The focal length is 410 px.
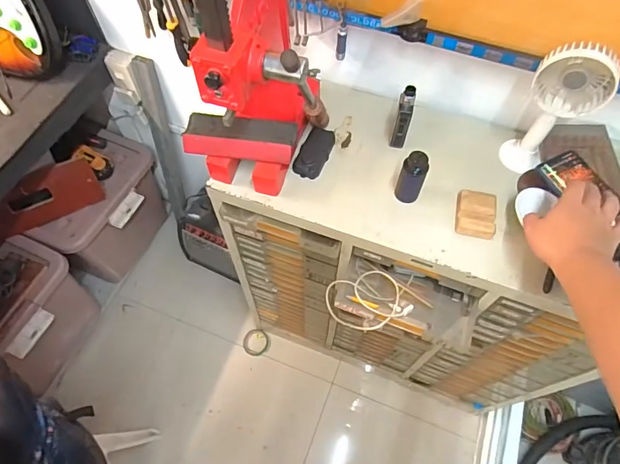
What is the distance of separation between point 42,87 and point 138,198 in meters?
0.434

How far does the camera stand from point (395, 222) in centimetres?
70.8

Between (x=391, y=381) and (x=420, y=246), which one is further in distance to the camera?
(x=391, y=381)

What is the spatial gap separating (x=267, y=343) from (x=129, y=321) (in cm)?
51.6

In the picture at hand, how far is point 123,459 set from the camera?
1.258 m

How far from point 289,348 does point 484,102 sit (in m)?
1.038

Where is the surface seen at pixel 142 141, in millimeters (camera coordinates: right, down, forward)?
(-553, -298, 1363)

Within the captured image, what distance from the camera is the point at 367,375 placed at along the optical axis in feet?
4.718

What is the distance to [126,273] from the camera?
1.596 metres

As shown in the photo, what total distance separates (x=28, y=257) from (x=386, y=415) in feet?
4.005

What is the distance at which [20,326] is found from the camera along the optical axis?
44.30 inches

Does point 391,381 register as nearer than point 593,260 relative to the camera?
No

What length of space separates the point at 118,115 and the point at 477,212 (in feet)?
3.816

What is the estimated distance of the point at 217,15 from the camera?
18.18 inches

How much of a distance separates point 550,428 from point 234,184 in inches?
51.03

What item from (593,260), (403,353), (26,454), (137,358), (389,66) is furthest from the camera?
(137,358)

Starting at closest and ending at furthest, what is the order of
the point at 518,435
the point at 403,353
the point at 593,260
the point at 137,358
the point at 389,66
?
the point at 593,260
the point at 389,66
the point at 403,353
the point at 518,435
the point at 137,358

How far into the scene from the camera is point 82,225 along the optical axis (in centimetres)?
126.9

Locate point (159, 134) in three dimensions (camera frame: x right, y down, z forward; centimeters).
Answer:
(-45.6, -29.5, 125.4)

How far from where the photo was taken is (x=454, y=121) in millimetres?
831

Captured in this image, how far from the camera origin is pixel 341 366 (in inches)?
56.14

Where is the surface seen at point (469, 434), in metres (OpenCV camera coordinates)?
(0.516, 0.653, 1.335)

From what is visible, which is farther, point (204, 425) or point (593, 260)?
point (204, 425)
